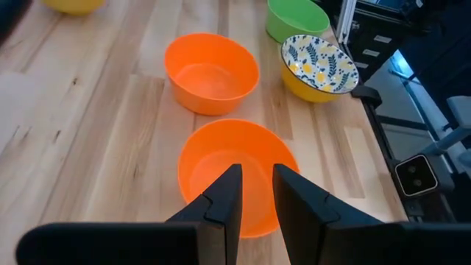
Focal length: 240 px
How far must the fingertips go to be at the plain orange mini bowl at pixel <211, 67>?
around 27.2cm
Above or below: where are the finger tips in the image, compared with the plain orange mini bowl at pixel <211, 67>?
below
